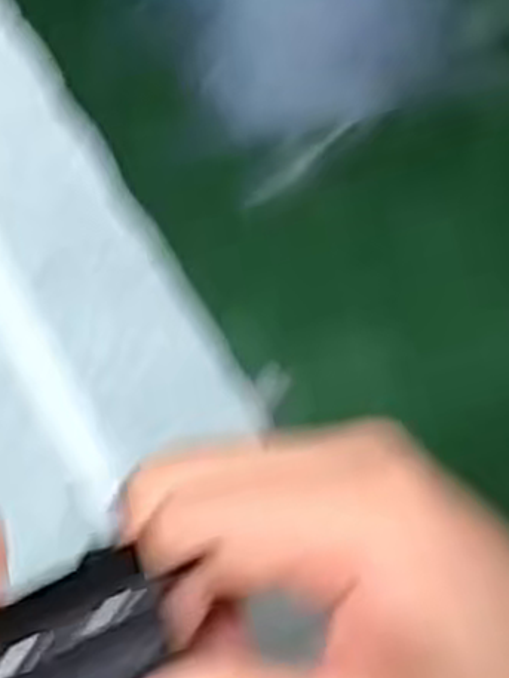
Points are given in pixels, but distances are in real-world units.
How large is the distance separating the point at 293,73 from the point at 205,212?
0.060 meters

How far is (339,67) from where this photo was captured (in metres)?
0.379

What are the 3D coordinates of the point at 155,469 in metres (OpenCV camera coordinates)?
(-0.020, 0.025, 0.237)

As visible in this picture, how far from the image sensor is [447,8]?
15.45 inches

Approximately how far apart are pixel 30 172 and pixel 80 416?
0.081 metres

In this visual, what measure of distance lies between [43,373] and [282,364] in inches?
2.64

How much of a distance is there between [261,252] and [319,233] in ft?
0.062

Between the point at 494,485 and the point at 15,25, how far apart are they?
209 mm

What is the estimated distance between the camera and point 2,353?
0.336 meters

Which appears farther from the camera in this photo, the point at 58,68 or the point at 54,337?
the point at 58,68

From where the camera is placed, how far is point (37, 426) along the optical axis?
0.328 metres

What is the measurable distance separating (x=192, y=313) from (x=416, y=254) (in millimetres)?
70

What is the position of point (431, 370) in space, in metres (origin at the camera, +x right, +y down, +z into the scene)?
(0.050, 0.009, 0.337)

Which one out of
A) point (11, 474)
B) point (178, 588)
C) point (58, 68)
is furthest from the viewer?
point (58, 68)

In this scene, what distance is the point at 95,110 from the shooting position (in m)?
0.367

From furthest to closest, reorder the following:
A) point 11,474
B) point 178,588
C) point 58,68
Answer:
1. point 58,68
2. point 11,474
3. point 178,588

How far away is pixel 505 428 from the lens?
1.082ft

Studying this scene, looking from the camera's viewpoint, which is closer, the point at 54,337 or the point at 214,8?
the point at 54,337

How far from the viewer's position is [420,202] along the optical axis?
36.1cm

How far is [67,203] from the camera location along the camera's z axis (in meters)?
0.356

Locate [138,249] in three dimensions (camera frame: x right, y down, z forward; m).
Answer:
(-0.034, -0.027, 0.350)

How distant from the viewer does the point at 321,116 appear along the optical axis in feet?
1.221

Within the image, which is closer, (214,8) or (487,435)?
(487,435)
